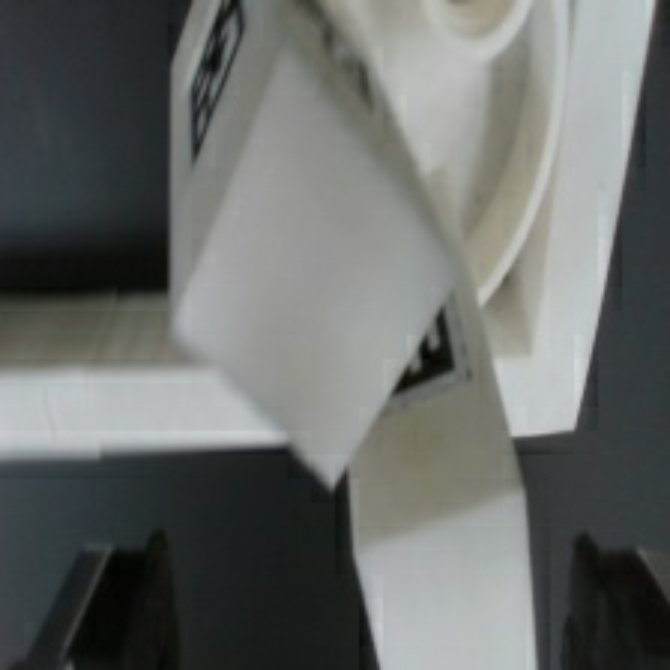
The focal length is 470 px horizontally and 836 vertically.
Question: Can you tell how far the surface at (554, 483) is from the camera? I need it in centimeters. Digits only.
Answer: 21.9

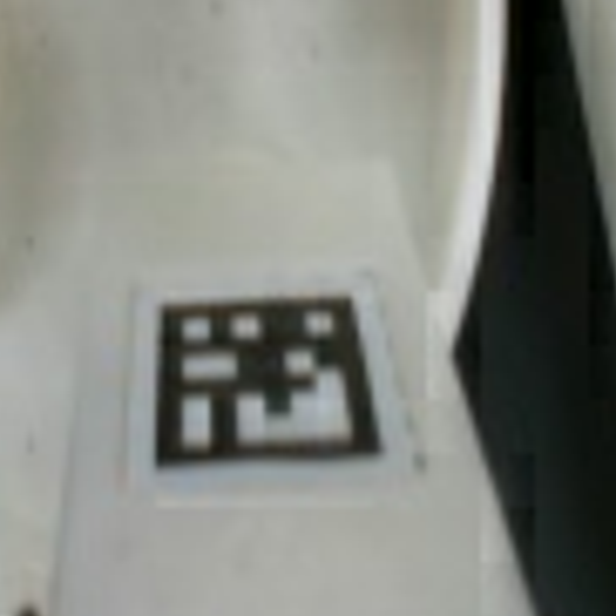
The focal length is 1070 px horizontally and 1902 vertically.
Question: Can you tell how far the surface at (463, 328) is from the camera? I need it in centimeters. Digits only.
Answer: 17.1

